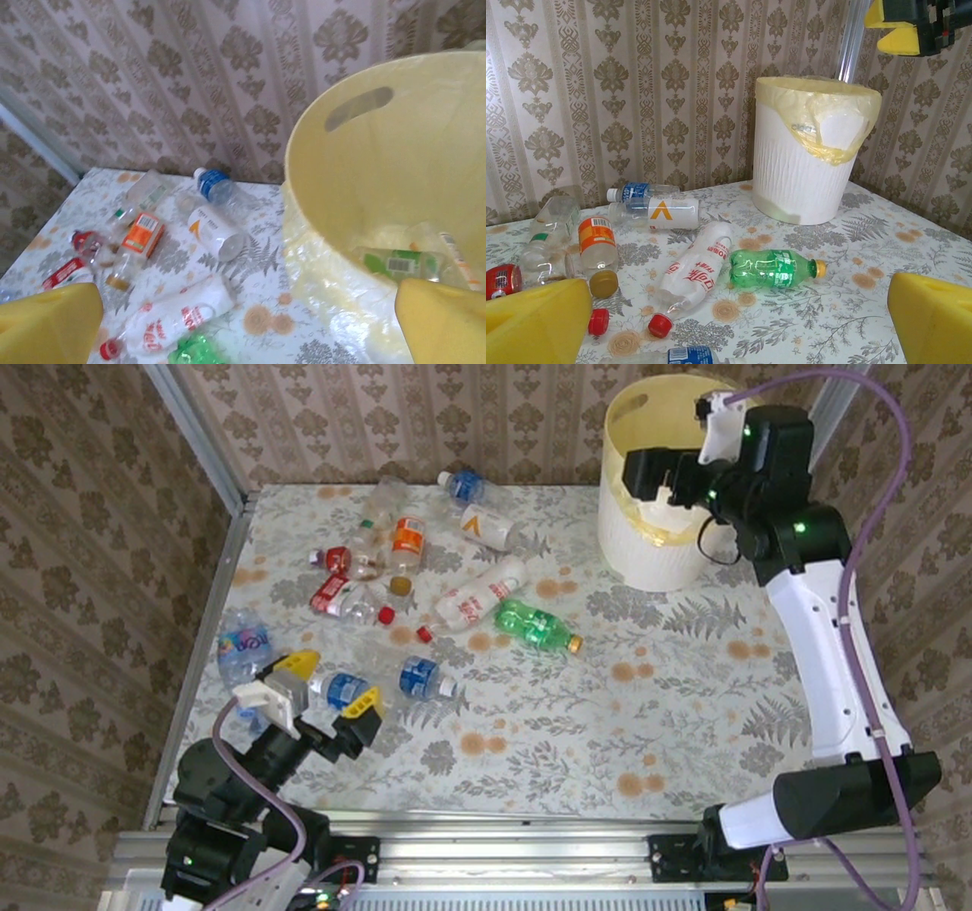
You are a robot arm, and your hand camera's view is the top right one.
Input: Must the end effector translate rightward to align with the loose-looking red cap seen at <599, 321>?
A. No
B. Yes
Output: A
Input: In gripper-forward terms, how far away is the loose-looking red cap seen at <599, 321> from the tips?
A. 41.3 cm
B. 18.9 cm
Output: B
